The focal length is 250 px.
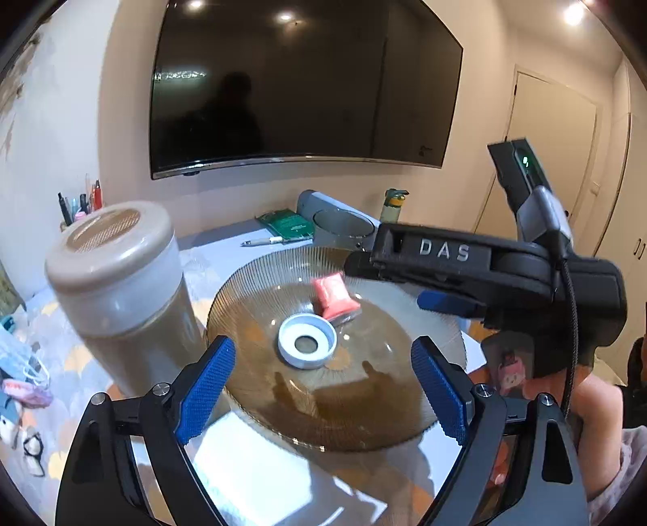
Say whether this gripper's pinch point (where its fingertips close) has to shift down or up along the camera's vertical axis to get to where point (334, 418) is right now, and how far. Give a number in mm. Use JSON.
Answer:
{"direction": "down", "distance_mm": 115}

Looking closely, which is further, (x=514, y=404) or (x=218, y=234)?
(x=218, y=234)

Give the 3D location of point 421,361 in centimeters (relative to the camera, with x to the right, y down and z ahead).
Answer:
(4.6, 4.1, 10.1)

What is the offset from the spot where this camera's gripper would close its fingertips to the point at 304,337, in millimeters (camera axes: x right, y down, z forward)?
(-20, 49, 175)

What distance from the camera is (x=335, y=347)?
11.91 inches

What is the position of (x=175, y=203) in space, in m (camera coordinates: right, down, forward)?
(-0.278, -0.128, 0.408)

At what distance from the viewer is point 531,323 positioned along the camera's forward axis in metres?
0.079

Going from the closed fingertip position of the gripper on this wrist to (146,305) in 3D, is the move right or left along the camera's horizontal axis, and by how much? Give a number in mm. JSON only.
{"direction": "left", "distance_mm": 68}

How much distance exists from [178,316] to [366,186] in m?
0.757

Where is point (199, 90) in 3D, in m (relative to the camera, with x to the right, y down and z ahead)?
(-0.165, -0.246, 0.246)

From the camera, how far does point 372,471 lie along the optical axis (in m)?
0.175

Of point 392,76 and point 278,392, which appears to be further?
point 392,76

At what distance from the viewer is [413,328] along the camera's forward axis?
324mm

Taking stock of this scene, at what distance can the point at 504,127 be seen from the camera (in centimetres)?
147.0

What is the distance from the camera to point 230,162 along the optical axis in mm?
344

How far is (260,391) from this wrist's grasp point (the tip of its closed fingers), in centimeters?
14.2

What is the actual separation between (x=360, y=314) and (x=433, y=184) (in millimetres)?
1003

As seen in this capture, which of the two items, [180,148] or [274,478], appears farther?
[180,148]

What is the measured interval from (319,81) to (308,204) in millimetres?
272

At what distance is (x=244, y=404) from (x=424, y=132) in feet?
2.723

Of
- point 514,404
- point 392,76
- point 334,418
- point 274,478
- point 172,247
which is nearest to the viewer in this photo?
point 514,404

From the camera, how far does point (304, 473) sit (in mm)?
169

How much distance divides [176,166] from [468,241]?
35.6 centimetres

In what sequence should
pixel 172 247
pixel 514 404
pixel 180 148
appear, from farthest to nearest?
pixel 180 148
pixel 172 247
pixel 514 404

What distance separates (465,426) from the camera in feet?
0.193

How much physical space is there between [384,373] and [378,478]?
0.435ft

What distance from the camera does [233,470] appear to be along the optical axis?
15.7 centimetres
